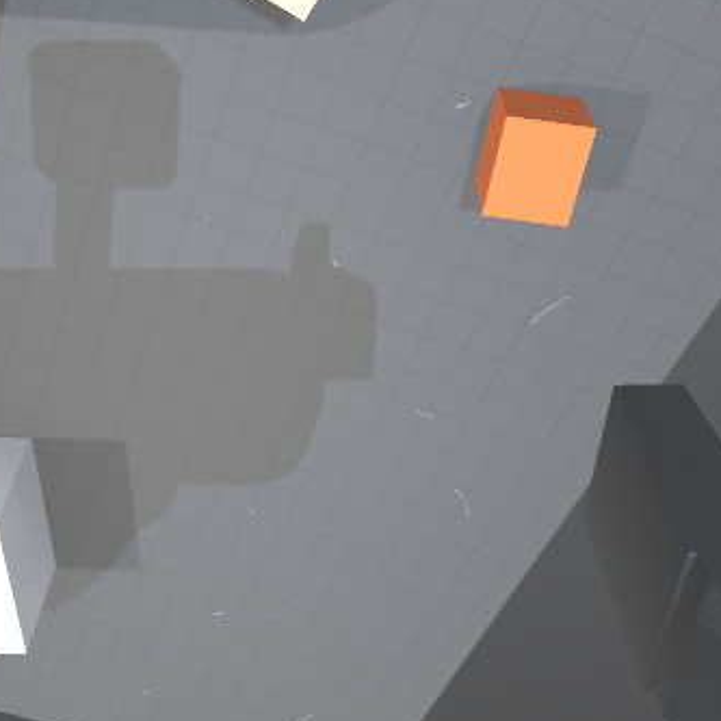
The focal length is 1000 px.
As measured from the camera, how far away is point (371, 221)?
0.29 meters

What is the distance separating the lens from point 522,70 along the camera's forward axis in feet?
0.86

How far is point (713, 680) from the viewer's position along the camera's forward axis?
8.6 centimetres

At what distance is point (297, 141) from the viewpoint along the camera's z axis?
273 millimetres

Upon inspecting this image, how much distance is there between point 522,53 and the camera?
25.8 centimetres

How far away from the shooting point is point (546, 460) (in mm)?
342

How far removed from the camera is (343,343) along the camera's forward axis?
12.36 inches

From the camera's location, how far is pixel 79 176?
0.28 metres
